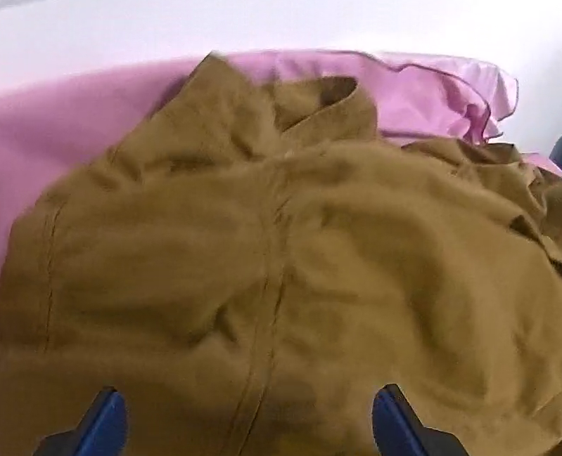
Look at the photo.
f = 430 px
what is distance of point (494, 74) to the camera
Give it in centimetres.
=> 46.3 cm.
Estimate the camera's range to point (193, 5). Give it in centimetres.
=> 27.6 cm.
distance point (483, 61) and point (193, 5)
Give it in centimetres.
=> 34.8 cm.
